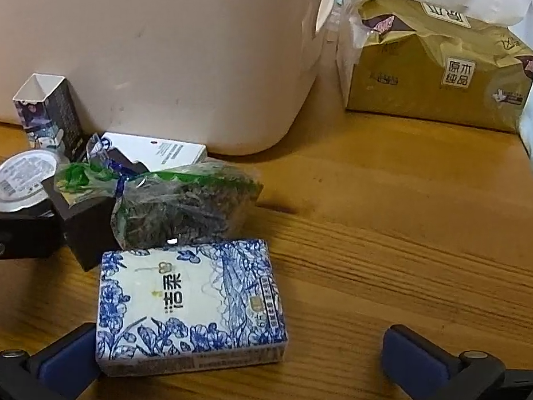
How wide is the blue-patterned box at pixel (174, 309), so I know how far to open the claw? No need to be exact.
6cm
